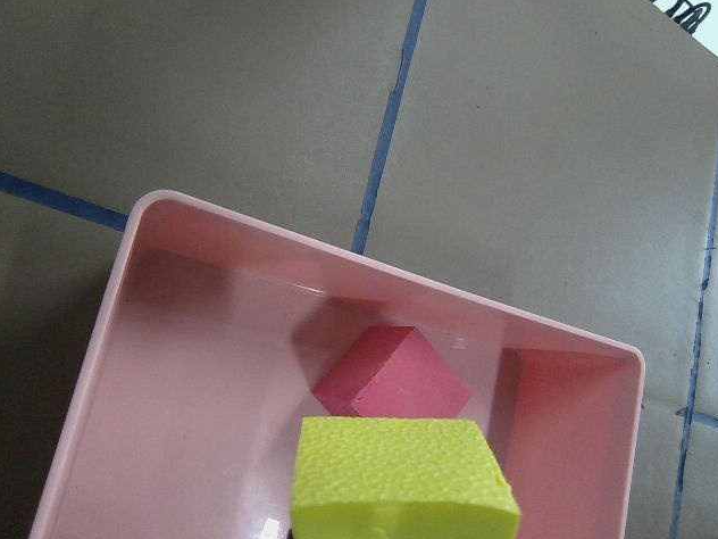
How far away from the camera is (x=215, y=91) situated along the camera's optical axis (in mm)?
340

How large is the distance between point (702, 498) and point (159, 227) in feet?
1.89

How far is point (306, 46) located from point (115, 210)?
174 millimetres

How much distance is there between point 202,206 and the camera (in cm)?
22.9

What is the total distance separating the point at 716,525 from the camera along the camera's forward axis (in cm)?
53.6

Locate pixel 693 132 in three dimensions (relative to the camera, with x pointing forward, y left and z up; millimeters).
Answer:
(571, -363, 148)

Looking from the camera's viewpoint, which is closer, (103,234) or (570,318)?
(103,234)

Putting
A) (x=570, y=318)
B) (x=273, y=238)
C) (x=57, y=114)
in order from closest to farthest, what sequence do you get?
(x=273, y=238)
(x=57, y=114)
(x=570, y=318)

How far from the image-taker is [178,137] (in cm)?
32.8

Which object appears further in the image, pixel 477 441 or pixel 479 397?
pixel 479 397

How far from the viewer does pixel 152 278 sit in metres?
0.31

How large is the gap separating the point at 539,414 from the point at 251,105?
1.003 feet

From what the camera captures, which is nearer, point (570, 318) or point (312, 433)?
point (312, 433)

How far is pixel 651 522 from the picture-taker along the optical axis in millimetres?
493

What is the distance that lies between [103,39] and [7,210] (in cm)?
11.6

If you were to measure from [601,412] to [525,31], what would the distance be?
32.8 cm

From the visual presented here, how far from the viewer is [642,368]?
346 millimetres

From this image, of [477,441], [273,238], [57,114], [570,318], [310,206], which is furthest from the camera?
[570,318]

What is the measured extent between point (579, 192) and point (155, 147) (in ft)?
1.20

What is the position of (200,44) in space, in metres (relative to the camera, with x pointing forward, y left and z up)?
(0.338, 0.101, 0.144)

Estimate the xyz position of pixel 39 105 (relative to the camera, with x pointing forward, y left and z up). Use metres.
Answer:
(0.295, 0.179, 0.092)

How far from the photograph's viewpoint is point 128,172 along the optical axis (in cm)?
31.3

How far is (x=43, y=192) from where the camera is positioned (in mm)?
291
